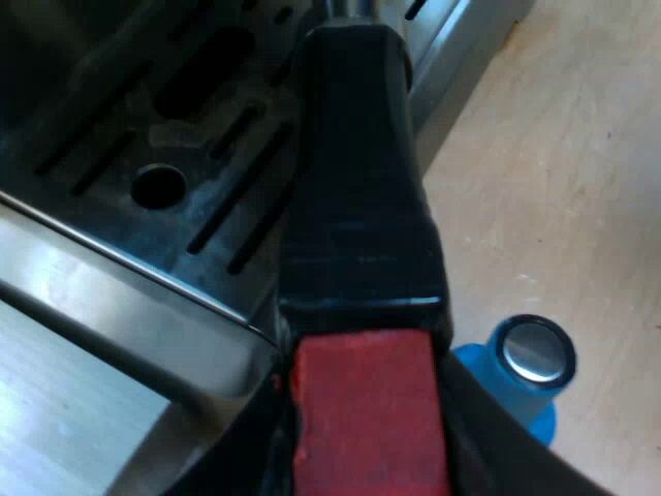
the blue tamper at <527, 367> camera distance	0.18 meters
which nearer the surface at <150, 244> or the surface at <129, 61>	the surface at <150, 244>
the surface at <252, 174>-the surface at <607, 53> closer to camera	the surface at <252, 174>
distance camera to the surface at <609, 74>	0.34 meters
depth of the surface at <62, 179>	0.22 meters
camera depth of the surface at <151, 78>	0.25 meters
